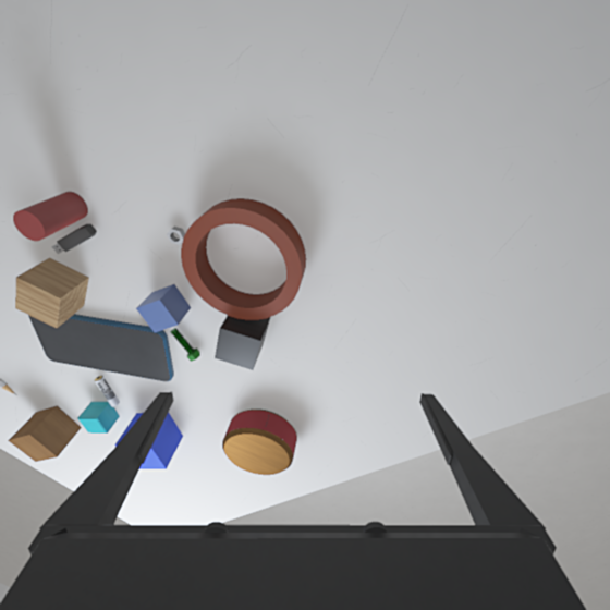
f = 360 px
Aligning the TCP with the nut seen at (x=173, y=238) requires a shift to the left.
In the plane perpendicular to the gripper's axis, the tool must move to align with the plug seen at (x=74, y=239) by 196 mm left and 7 mm up.
The TCP must translate sideways to align with the block seen at (x=163, y=308), by 121 mm left.
The roll of tape seen at (x=219, y=288) is located 204 mm from the end effector's fingertips.
Seen from the gripper's frame, the fingertips reach the cylinder seen at (x=50, y=216) by moving 189 mm left, 33 mm up and 170 mm forward.
The vertical component of the point at (x=88, y=166)'s offset from the gripper axis, in the wrist image, is 66 mm up.
In this image, the block seen at (x=241, y=341) sits on the gripper's left.
